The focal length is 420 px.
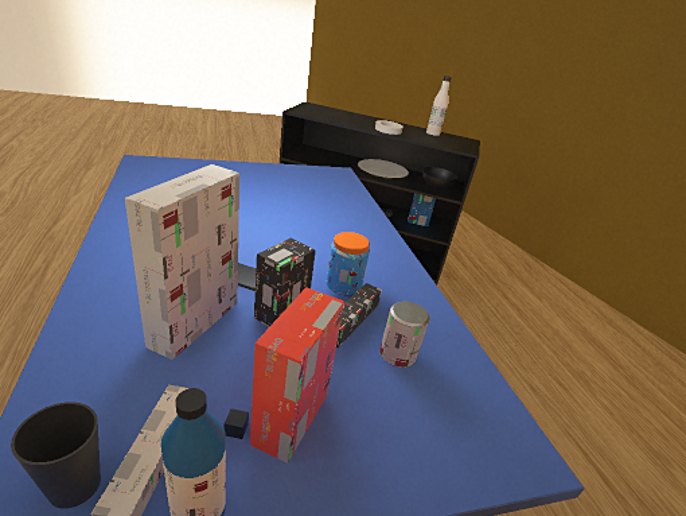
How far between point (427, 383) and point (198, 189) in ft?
1.73

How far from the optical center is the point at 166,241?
0.63m

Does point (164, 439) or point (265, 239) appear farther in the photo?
point (265, 239)

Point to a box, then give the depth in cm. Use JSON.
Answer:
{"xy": [137, 472], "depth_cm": 52.9}

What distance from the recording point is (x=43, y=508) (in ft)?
1.67

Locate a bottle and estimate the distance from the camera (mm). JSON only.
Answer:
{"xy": [194, 465], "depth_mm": 434}

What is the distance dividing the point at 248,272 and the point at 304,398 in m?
0.47

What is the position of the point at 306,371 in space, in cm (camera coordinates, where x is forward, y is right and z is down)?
(53.9, -4.8, 14.5)

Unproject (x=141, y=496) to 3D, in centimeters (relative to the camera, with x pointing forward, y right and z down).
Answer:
(51.0, -24.7, 29.2)

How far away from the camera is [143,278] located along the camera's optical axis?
2.210 feet

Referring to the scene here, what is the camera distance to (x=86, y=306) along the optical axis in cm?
82.7

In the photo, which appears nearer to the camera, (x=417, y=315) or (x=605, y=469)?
(x=417, y=315)

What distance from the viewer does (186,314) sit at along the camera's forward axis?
2.423 ft

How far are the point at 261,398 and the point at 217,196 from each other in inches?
13.53

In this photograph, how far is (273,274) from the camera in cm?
78.5

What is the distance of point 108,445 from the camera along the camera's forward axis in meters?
0.59

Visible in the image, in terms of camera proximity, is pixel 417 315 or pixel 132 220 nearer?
pixel 132 220

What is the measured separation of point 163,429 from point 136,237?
0.28 m

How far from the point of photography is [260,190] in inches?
56.16
